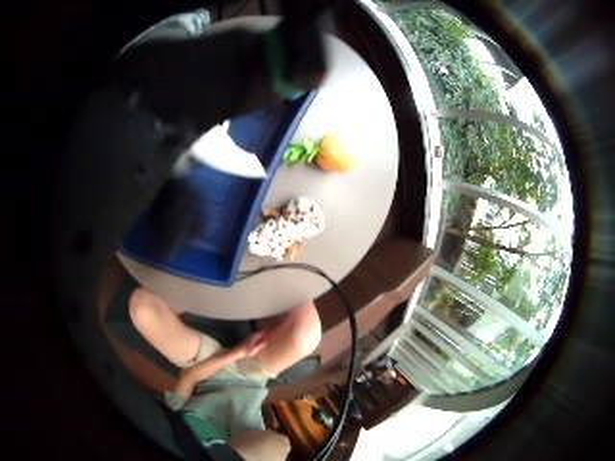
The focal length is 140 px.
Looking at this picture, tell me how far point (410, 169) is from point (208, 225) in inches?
55.42

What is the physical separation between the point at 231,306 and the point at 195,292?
0.363 ft

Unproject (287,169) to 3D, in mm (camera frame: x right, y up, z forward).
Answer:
(-56, 117, 312)

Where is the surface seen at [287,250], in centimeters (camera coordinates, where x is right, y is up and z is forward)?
(-5.1, -5.9, 29.5)

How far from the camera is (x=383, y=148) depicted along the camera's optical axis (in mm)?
412

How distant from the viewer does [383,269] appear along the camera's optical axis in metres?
1.00

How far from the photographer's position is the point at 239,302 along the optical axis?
0.35 m

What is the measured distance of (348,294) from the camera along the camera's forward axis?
0.88 metres

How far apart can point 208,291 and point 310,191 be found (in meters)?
0.37

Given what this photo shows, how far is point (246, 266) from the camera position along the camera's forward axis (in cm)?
33.6

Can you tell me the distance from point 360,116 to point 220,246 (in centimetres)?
49.6

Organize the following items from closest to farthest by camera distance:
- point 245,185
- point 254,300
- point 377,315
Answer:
point 245,185 < point 254,300 < point 377,315

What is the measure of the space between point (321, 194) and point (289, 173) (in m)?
0.10

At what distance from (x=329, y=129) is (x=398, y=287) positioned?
98.1 cm

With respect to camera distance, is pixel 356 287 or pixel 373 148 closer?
pixel 373 148

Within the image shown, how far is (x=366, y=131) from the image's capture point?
0.37 meters

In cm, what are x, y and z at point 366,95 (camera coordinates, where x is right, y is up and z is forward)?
(16.1, 38.0, 32.5)

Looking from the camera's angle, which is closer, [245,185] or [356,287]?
[245,185]

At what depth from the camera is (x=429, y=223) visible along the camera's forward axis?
1.07 meters

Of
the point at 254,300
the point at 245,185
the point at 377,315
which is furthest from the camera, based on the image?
the point at 377,315

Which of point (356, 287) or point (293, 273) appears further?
point (356, 287)

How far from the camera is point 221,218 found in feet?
0.88

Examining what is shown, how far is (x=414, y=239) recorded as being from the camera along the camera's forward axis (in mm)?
1246
